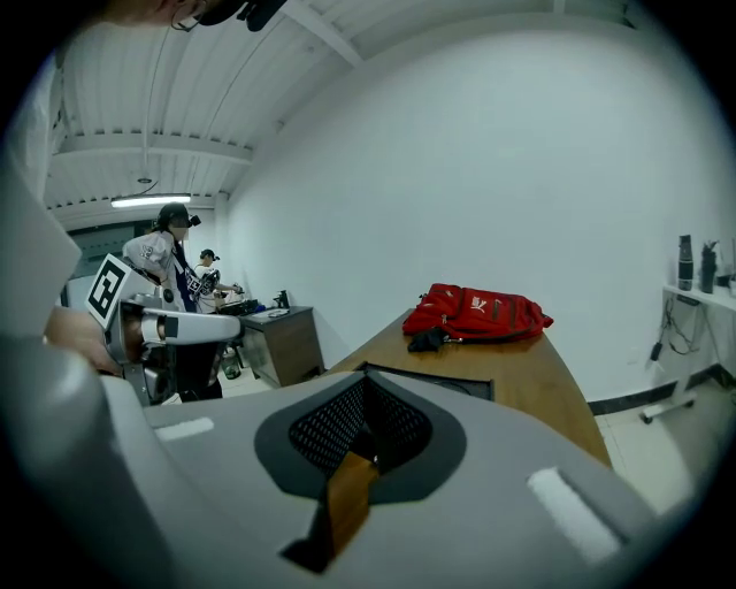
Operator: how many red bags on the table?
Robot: just one
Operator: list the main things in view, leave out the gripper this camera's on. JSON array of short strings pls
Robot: ["red bag", "wooden table", "people wearing caps", "second handheld gripper", "grey-brown desk", "white stand with black items on it", "ceiling light", "white wall"]
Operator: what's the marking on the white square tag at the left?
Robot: It has a black-and-white blocky square pattern, like a fiducial marker.
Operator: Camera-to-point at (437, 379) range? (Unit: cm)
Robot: 25.5 cm.
